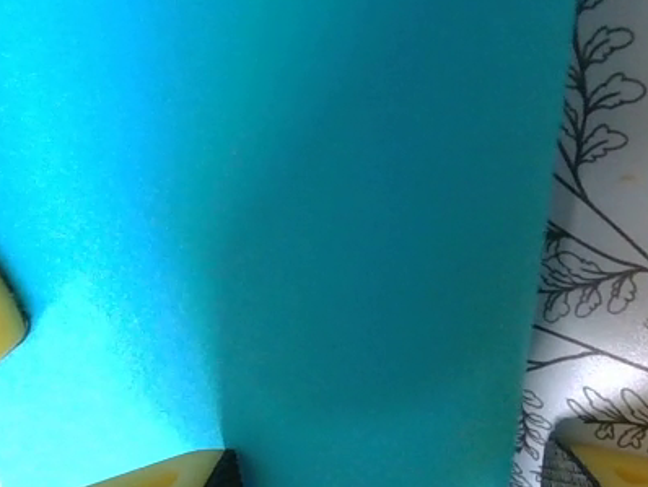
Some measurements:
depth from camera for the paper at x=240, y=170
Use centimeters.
7 centimeters.
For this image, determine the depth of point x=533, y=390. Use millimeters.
87 millimeters.
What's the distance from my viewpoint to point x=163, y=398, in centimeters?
10 centimeters.
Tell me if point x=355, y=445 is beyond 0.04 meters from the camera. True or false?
True.
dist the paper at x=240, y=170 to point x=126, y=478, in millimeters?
42 millimeters.
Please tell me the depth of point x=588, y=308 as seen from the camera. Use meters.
0.08 meters.
